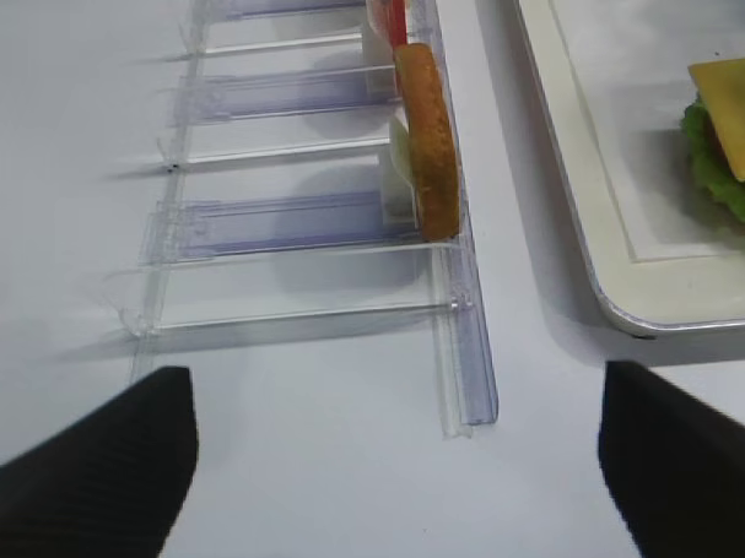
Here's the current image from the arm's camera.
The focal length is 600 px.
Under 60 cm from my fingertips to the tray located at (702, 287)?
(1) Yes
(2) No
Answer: (1) Yes
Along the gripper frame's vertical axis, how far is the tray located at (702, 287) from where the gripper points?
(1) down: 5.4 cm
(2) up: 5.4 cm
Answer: (1) down: 5.4 cm
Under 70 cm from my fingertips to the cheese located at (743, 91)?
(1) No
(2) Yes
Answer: (2) Yes
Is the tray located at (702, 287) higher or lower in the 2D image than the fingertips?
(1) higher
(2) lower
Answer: (1) higher
